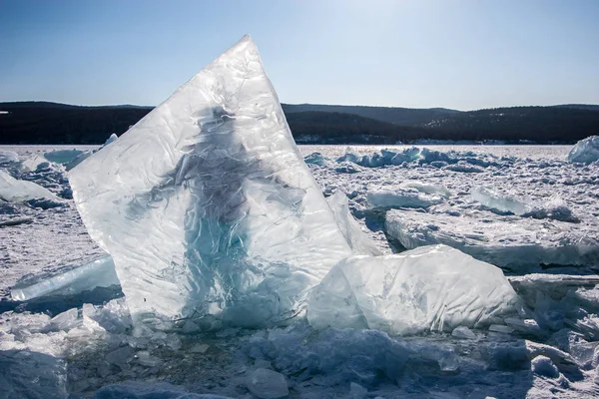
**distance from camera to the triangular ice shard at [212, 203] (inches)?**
172.2 inches

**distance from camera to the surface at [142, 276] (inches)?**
171.3 inches

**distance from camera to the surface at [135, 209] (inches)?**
170.6 inches

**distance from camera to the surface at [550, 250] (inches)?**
230.0 inches

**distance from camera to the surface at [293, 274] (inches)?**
171.9 inches

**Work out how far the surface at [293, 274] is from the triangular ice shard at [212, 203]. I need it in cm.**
79.8 centimetres

